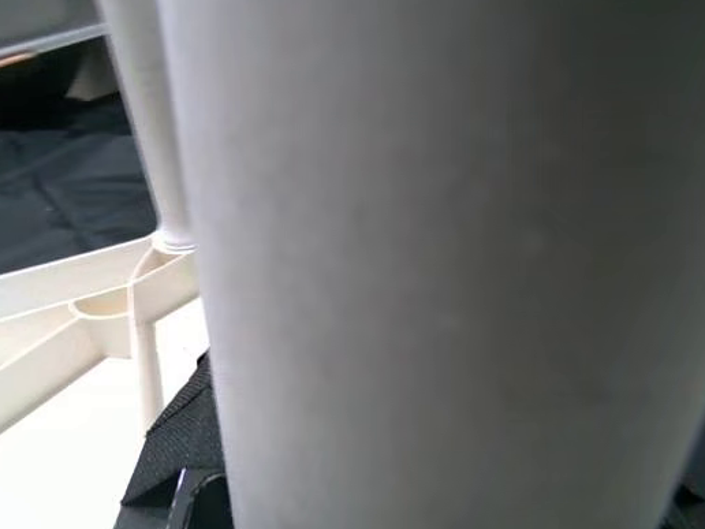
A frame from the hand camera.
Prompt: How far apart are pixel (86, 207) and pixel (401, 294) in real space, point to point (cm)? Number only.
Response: 50.7

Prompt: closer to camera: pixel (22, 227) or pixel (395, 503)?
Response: pixel (395, 503)

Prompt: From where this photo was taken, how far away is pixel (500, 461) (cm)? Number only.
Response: 5.3

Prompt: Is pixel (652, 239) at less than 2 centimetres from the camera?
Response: No.

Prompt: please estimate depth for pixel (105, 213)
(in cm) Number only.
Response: 47.3

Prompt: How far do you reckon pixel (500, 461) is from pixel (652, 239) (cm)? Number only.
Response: 2.4

